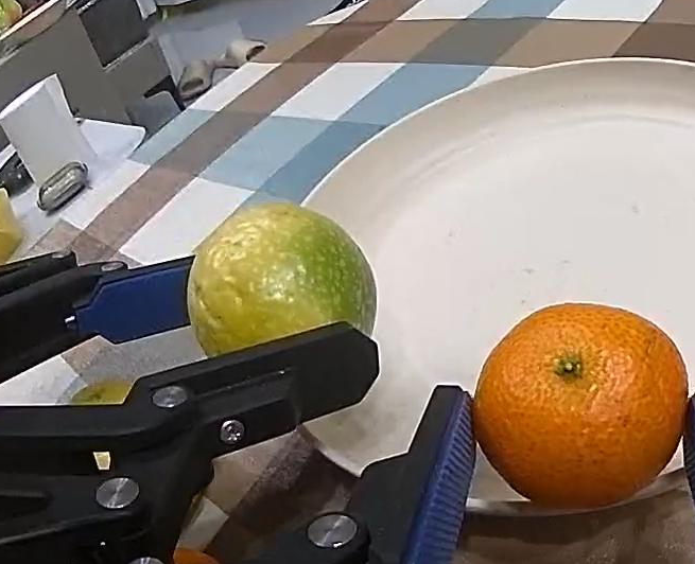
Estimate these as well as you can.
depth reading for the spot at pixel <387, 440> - 17.9 centimeters
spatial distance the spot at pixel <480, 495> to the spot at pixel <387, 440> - 4.6 centimeters
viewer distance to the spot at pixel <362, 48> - 43.5 centimeters
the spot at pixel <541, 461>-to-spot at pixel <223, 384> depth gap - 2.2 centimeters
